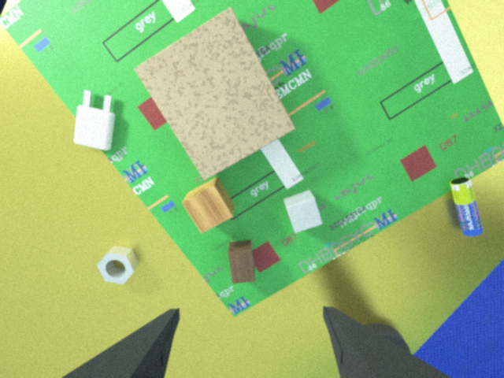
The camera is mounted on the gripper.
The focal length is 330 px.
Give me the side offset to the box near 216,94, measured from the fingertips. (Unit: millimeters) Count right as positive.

-33

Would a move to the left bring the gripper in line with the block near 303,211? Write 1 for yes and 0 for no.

0

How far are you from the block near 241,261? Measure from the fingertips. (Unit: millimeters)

264

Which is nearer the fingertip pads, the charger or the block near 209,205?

block

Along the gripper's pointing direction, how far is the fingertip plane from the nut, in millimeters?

268

